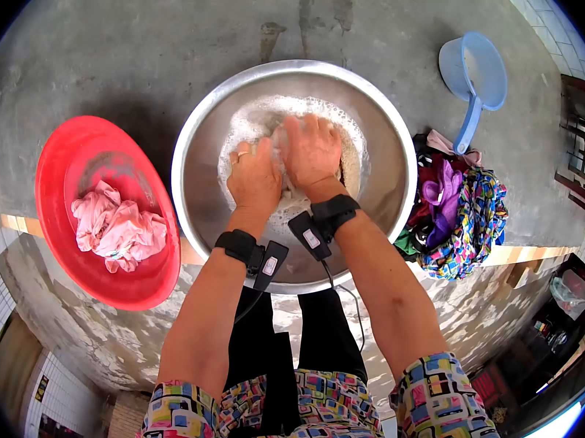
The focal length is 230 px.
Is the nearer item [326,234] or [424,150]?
[326,234]

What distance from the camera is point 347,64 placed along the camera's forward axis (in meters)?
0.301

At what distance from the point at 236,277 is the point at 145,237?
22.7 centimetres

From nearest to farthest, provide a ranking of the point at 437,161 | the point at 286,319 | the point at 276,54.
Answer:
the point at 276,54
the point at 437,161
the point at 286,319

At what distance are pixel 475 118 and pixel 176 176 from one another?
0.477 metres

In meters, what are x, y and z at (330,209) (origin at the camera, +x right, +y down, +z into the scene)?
(0.046, -0.012, 0.268)

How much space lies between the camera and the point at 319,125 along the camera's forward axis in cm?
30.8

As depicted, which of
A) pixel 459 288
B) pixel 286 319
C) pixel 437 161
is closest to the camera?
pixel 437 161

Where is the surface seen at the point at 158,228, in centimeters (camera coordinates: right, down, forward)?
(-24.4, 1.6, 35.9)

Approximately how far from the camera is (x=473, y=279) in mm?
1264

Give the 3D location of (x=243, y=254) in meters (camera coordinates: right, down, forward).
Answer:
(-0.061, 0.044, 0.273)

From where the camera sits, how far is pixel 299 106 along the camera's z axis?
30.5cm

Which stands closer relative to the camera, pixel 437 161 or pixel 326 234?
pixel 326 234

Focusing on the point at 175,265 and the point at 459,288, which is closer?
the point at 175,265

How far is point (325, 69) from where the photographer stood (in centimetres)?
22.1

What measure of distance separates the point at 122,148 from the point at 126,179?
113 millimetres

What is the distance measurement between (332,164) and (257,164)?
0.358 feet

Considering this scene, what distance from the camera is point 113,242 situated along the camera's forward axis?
0.310 m

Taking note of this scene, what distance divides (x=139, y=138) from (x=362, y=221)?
393 mm

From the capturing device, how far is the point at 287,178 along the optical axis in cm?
33.0

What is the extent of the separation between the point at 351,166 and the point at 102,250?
47.0 cm

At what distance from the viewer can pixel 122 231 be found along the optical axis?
12.52 inches

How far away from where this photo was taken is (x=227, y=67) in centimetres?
28.9
